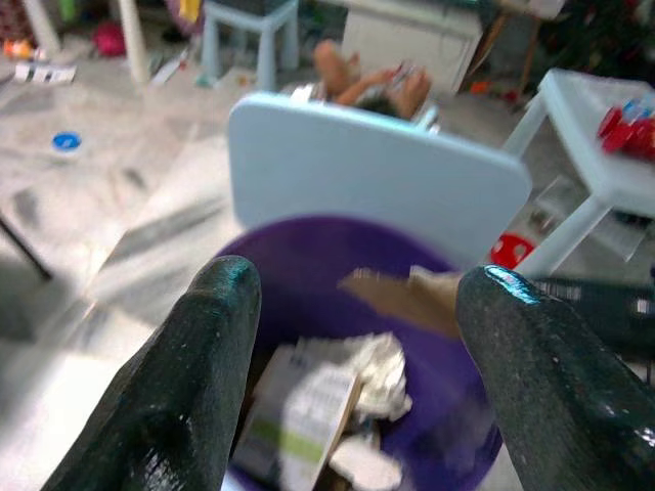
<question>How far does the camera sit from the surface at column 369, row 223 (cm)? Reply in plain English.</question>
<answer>Looks like 41.3 cm.</answer>
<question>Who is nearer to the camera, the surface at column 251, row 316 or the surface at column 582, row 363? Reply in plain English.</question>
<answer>The surface at column 582, row 363, it seems.</answer>
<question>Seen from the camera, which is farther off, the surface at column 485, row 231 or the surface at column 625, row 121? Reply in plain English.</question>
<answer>The farther one is the surface at column 625, row 121.</answer>
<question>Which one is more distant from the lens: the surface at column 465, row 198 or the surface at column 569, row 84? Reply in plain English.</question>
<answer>Farther: the surface at column 569, row 84</answer>
